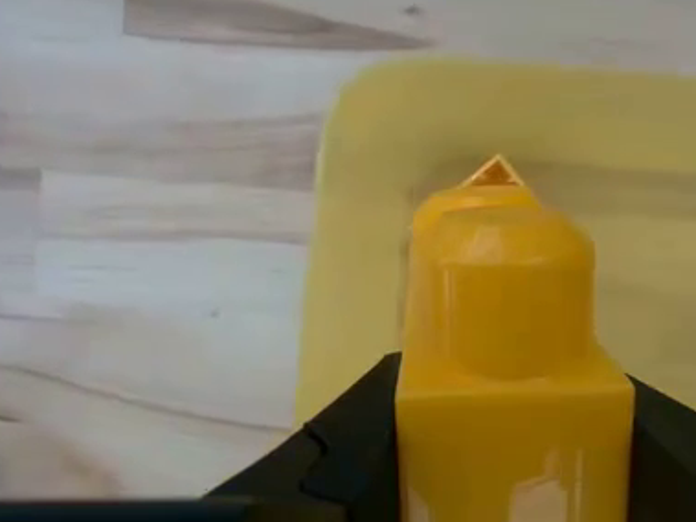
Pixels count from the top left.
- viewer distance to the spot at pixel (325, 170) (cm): 19.5
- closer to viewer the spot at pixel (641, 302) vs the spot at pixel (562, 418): spot at pixel (562, 418)
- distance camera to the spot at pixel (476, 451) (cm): 7.7
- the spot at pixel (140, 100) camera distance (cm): 21.2
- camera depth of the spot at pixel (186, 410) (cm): 20.7
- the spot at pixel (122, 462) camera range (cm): 21.3
